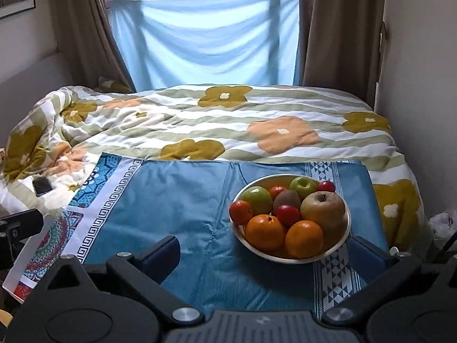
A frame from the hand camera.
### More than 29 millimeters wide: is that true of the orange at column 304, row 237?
Yes.

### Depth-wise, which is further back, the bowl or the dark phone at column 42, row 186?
The dark phone.

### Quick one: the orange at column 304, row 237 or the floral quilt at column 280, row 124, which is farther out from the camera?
The floral quilt.

